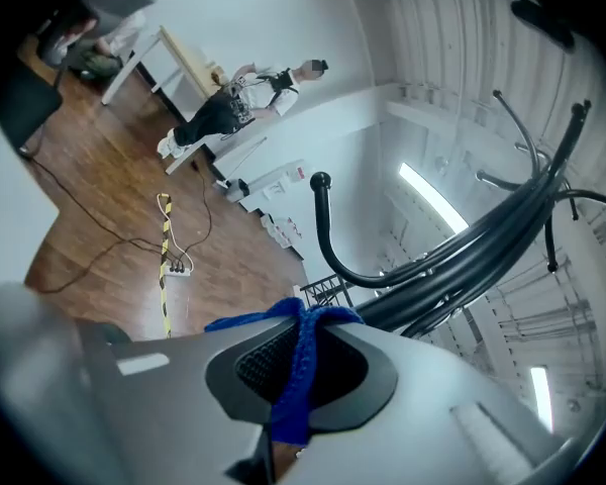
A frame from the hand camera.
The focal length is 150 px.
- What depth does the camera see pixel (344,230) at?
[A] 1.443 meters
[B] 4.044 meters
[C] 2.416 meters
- B
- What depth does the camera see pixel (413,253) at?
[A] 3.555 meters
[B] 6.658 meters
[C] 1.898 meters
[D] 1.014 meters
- A
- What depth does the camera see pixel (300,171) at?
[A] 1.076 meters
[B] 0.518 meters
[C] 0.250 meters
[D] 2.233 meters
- D
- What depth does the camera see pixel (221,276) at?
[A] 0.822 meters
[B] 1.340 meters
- B
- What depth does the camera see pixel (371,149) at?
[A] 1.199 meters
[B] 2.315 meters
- B
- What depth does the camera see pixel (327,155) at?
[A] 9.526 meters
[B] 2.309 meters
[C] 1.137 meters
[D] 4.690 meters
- B
